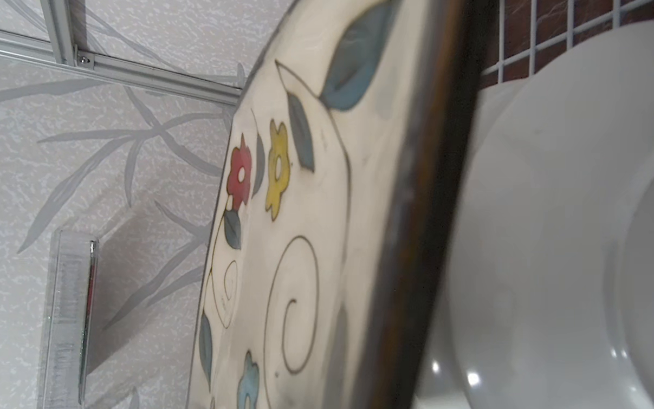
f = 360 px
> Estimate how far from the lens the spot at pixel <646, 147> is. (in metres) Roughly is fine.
Around 0.14 metres.
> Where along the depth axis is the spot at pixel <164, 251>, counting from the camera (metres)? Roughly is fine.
Around 0.72 metres.
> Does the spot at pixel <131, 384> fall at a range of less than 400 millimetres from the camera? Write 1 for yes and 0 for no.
0
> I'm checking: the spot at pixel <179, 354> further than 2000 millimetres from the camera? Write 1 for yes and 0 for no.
0
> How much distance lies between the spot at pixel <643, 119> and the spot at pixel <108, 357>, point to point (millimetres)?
Around 793 millimetres.
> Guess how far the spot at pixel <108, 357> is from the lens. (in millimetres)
Around 646 millimetres.
